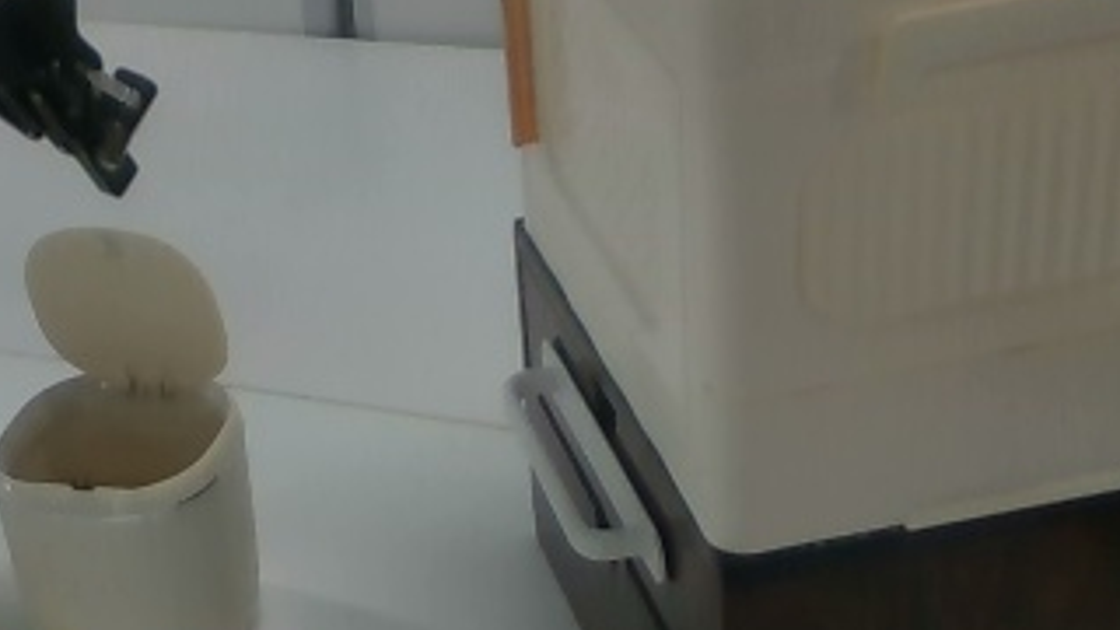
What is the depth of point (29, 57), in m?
1.003
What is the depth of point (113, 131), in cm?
104.9
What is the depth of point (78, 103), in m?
1.047
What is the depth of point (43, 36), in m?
1.001
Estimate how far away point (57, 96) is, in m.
1.048
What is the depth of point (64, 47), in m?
1.013
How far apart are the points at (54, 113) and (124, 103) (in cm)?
4.3
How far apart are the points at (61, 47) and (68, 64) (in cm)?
1.1
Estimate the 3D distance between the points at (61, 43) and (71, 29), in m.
0.009
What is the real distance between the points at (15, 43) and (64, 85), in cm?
4.6
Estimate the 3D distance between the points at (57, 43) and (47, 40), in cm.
0.7
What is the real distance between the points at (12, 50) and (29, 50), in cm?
0.9
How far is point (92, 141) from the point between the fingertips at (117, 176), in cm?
5.2
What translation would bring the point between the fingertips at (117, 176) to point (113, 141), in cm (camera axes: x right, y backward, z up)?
0.4, 7.6, 0.5
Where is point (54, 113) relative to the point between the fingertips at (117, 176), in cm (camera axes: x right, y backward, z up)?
-2.5, 8.2, 1.8
